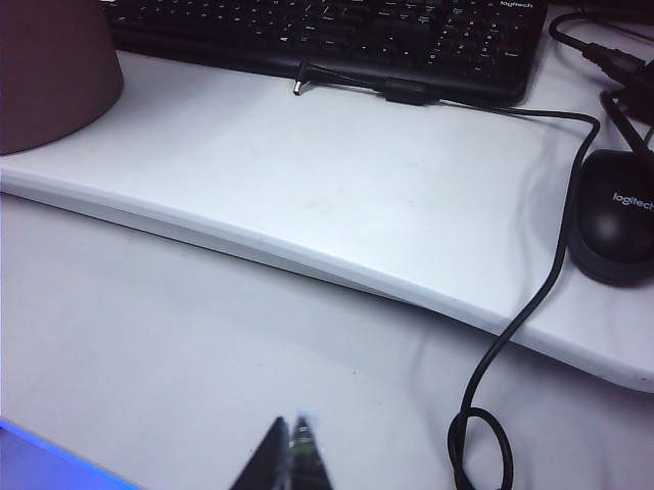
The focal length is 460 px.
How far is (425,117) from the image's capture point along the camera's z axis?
1.197 ft

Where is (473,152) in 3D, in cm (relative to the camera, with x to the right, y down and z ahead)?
(9.9, -6.4, 32.9)

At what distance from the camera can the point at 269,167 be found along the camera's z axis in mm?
332

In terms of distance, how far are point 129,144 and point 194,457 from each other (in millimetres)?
237

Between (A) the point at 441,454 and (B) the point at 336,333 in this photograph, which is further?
(B) the point at 336,333

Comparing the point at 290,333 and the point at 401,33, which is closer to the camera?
the point at 290,333

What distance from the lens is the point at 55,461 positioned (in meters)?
0.253

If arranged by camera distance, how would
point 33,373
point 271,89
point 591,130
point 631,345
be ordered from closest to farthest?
point 631,345
point 33,373
point 591,130
point 271,89

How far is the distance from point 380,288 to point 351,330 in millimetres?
44

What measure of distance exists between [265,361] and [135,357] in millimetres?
82

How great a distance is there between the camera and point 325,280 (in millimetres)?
307

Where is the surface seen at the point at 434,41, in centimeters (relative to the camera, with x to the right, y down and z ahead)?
(8.8, -17.4, 40.1)

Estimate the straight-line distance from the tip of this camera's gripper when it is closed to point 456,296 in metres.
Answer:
0.167

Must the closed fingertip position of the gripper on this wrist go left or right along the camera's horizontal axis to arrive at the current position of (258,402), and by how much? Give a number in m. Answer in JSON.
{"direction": "left", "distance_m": 0.034}

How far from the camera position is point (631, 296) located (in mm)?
236

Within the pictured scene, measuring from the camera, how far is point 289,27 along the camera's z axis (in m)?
0.435

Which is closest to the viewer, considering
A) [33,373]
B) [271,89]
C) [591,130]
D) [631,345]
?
[631,345]

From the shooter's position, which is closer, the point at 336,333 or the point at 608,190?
the point at 608,190

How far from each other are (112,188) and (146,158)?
1.38 inches

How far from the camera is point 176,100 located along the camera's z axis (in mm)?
403

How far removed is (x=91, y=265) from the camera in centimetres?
34.3

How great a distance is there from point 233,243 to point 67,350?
12.3 cm

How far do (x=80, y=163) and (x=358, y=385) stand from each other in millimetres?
259

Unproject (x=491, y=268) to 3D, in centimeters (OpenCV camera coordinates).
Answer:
(8.7, 1.4, 25.5)

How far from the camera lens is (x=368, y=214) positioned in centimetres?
29.2

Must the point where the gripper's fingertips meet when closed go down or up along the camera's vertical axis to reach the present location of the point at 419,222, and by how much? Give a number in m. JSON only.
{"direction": "up", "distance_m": 0.050}

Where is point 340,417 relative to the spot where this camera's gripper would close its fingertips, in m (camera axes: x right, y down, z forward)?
(0.013, 0.059, 0.161)
